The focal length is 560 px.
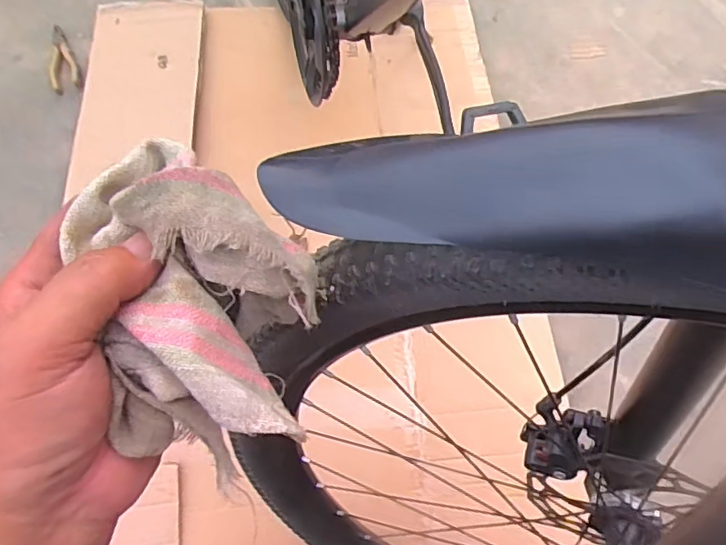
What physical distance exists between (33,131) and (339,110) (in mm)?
480

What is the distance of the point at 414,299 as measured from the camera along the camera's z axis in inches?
10.39

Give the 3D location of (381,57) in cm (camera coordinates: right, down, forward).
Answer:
(3.2, -37.8, 98.5)

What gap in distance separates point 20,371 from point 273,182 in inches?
5.19

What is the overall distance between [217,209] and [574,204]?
0.432ft

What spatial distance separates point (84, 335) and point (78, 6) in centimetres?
106.1

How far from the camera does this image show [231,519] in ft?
2.360

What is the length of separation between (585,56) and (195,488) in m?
0.957

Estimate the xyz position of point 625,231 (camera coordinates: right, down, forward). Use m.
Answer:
(0.094, -0.014, 0.199)

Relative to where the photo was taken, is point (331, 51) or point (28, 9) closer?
point (331, 51)

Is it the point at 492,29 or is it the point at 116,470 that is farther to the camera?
the point at 492,29

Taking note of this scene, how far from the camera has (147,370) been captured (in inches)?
8.29

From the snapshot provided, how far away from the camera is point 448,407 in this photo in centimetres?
76.6

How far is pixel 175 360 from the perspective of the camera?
195mm

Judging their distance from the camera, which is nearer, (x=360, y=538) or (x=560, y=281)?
(x=560, y=281)

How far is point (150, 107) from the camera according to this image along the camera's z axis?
0.869 m

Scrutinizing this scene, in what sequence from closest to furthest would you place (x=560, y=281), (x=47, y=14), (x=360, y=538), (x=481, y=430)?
1. (x=560, y=281)
2. (x=360, y=538)
3. (x=481, y=430)
4. (x=47, y=14)

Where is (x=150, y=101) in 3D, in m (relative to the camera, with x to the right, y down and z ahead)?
(-0.335, -0.270, 0.882)

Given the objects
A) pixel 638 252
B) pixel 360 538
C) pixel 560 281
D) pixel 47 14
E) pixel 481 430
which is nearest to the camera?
pixel 638 252

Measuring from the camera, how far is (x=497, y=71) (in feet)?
3.252

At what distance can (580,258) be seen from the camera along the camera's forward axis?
214 mm

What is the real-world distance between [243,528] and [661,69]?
1.019 m

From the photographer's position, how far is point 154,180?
0.201 meters
